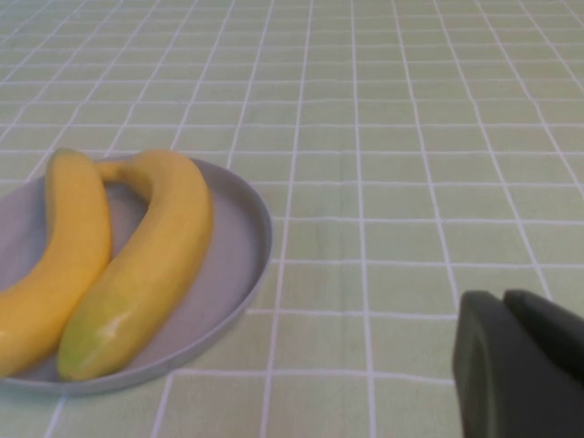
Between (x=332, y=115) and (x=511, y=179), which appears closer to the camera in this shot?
(x=511, y=179)

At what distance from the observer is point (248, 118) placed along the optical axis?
48.6 cm

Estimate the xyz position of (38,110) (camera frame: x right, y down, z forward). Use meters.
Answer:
(-0.229, -0.098, 0.510)

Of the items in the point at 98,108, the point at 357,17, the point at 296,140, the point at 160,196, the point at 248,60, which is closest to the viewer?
the point at 160,196

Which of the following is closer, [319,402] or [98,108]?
[319,402]

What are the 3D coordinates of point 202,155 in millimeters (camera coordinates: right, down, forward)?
(-71, -51, 442)

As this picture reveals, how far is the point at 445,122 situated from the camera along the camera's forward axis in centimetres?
46.6

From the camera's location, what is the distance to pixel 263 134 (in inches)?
18.31

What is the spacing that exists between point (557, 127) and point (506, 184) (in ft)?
0.322

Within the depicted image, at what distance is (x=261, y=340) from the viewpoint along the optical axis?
29.5 cm

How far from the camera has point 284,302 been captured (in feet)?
1.035

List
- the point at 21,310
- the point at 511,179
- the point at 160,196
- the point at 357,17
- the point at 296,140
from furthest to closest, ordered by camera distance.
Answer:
the point at 357,17
the point at 296,140
the point at 511,179
the point at 160,196
the point at 21,310

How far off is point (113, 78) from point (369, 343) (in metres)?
0.402

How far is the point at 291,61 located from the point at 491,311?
51.4 centimetres

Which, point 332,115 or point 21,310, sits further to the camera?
point 332,115

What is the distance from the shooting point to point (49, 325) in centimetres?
26.4

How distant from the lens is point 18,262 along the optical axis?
345mm

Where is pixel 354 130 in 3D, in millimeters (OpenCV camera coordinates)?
(52, -73, 463)

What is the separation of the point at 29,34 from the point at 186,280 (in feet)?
1.672

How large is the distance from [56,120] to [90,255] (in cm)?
24.9

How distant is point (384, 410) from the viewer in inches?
10.24

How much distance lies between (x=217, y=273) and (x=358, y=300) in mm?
86

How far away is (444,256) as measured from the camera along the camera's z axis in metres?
0.340
